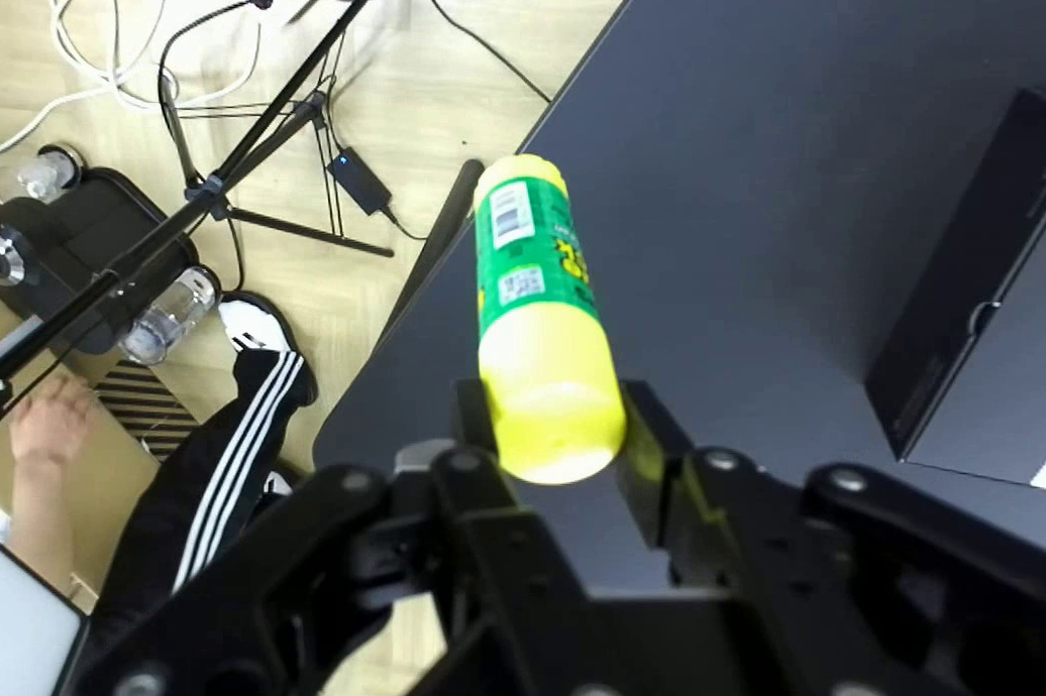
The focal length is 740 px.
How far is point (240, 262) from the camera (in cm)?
147.6
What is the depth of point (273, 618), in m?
0.09
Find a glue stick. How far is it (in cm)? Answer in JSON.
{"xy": [544, 313], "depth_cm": 16.6}
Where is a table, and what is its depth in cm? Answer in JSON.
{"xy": [741, 232], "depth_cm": 46.5}
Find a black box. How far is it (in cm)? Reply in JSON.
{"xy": [988, 334], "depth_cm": 38.7}
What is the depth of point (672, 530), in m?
0.13
